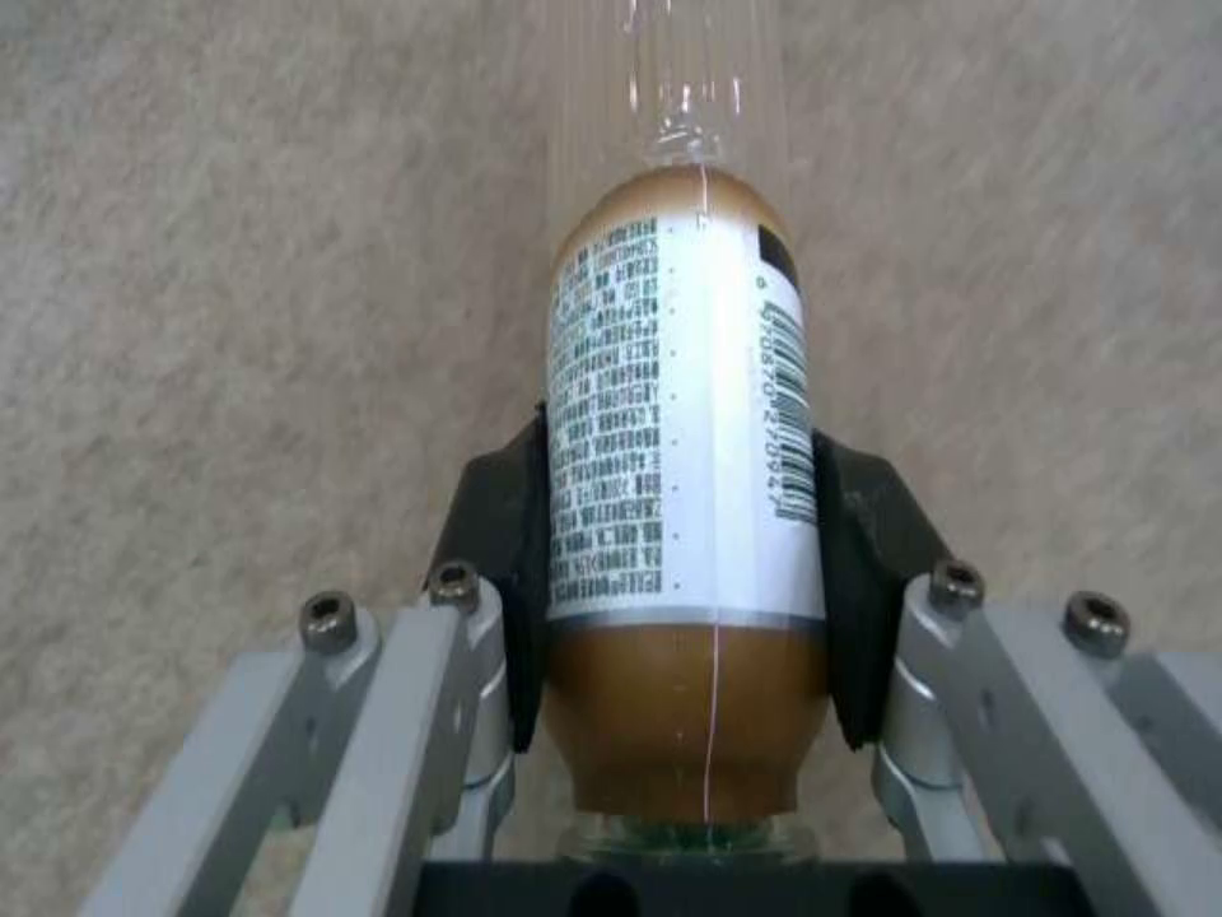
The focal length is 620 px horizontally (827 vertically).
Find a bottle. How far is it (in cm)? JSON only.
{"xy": [685, 702], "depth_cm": 9.0}
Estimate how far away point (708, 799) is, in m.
0.09
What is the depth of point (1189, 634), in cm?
12.1
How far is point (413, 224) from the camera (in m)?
0.19
